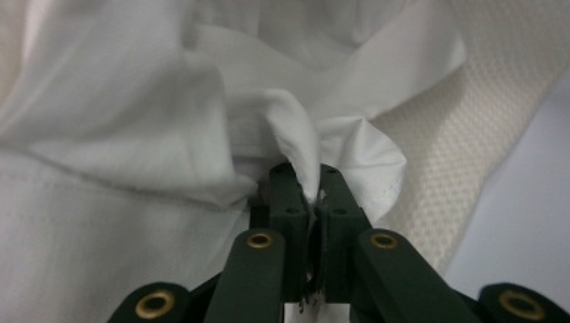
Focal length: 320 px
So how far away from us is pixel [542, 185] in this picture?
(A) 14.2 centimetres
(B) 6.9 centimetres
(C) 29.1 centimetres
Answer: A
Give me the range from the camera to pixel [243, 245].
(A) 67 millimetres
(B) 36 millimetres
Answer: A
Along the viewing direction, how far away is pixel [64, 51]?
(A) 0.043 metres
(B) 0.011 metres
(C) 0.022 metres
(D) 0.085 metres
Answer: D
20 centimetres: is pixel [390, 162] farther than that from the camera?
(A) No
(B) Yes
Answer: A
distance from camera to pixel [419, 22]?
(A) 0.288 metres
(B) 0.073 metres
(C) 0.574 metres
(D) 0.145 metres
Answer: D
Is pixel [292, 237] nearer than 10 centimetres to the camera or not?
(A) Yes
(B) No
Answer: A
